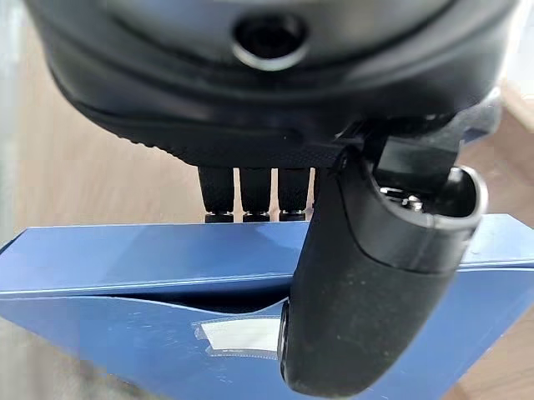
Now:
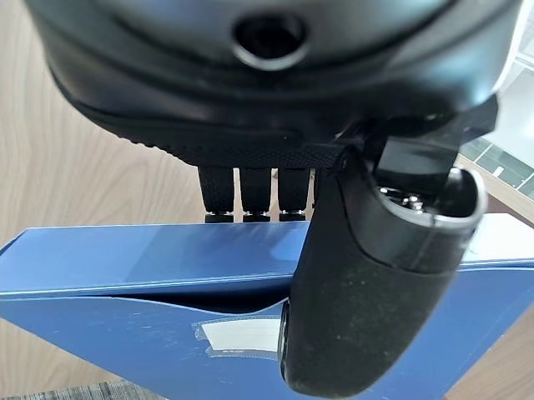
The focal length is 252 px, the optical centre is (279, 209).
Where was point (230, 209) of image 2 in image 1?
on the gripper
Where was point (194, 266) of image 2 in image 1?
moved
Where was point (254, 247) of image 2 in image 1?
moved
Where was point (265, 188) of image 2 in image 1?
on the gripper
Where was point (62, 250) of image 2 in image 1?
hidden
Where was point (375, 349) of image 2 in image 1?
on the gripper
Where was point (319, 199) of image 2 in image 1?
on the gripper
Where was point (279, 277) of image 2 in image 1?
moved
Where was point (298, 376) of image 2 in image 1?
on the gripper
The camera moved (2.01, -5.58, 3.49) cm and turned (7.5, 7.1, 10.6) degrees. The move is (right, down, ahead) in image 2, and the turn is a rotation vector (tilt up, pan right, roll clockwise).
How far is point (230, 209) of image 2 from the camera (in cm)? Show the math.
In image 1: it moves with the camera, so can't triangulate
Depth ≈ 15.0 cm
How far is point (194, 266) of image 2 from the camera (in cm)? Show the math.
In image 1: it moved, so can't triangulate
Depth ≈ 10.9 cm
